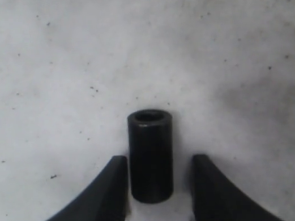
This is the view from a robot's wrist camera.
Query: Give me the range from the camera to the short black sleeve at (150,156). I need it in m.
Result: approximately 0.105 m
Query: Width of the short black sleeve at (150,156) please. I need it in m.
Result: approximately 0.017 m
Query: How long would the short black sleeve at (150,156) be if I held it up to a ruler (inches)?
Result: approximately 1.5 in
